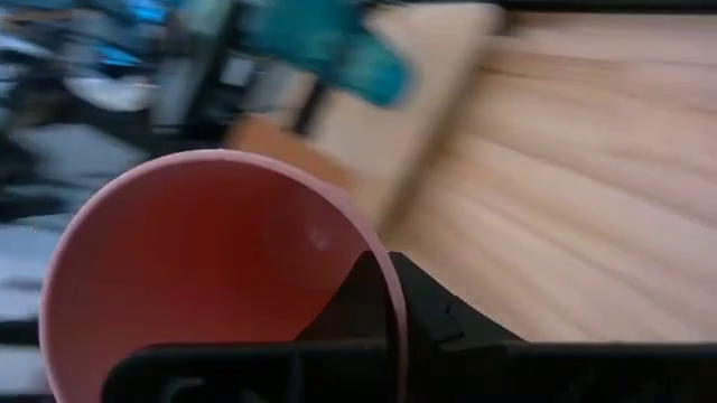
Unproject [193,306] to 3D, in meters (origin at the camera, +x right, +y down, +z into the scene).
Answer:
(-0.050, 0.031, 0.112)

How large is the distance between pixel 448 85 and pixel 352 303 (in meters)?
0.334

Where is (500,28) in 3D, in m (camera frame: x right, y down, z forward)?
(0.153, -0.189, 0.385)

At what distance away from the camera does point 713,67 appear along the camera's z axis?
9.47 inches

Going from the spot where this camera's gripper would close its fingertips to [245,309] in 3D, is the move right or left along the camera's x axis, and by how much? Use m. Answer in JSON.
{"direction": "left", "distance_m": 0.051}

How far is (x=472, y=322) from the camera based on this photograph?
2.56 inches

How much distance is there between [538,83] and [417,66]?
133 millimetres

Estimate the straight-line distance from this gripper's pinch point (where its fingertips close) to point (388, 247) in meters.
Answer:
0.315

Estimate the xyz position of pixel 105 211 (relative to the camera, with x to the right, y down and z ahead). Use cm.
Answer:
(-5.6, 0.1, 8.1)

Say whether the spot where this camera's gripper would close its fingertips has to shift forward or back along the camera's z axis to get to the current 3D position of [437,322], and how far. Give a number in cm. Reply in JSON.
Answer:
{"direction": "back", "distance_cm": 4.4}

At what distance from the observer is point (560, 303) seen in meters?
0.267

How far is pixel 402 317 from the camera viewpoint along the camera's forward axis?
0.260 ft

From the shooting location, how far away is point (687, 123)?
241mm

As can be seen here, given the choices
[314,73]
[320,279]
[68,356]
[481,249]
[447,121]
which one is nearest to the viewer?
[68,356]

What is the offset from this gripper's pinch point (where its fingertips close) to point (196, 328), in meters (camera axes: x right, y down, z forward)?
(-0.060, 0.020, 0.002)

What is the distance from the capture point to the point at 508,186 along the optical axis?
32.9 centimetres

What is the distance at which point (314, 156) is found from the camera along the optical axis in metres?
0.398

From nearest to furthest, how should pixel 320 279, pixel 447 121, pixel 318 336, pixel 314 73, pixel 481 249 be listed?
1. pixel 318 336
2. pixel 320 279
3. pixel 481 249
4. pixel 314 73
5. pixel 447 121

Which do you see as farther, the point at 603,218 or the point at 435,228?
the point at 435,228

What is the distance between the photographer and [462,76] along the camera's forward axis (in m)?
0.358

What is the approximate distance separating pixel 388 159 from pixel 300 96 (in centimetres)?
40.2

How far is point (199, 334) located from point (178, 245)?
0.029 m

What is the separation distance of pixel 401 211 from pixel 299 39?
0.692 ft

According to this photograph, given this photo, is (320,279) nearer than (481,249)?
Yes

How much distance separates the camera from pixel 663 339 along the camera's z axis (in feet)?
0.717

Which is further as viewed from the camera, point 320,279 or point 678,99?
point 678,99

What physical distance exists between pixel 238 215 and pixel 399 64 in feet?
1.039
